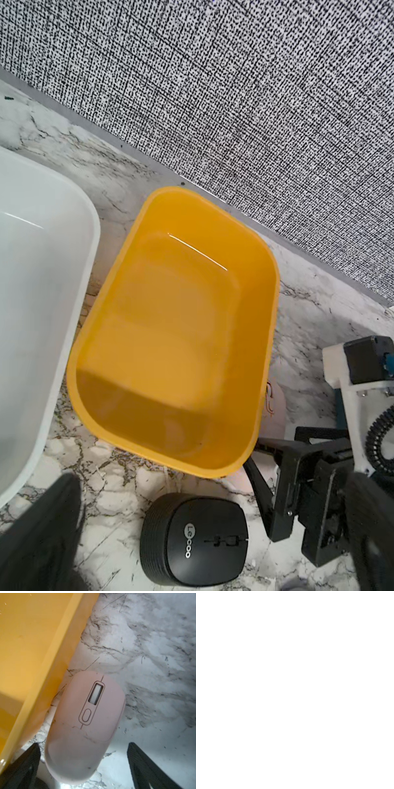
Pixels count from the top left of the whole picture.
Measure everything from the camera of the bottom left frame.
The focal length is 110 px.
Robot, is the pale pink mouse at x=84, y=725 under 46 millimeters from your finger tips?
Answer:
yes
